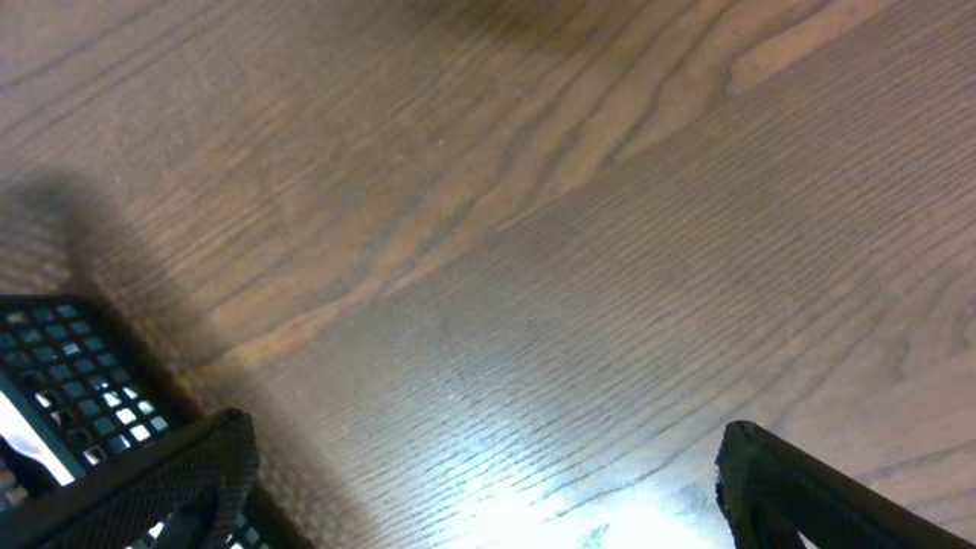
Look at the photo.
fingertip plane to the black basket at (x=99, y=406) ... 137 mm
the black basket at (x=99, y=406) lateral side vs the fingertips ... Left
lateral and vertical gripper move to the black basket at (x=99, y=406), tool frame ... Left 208 mm; down 104 mm
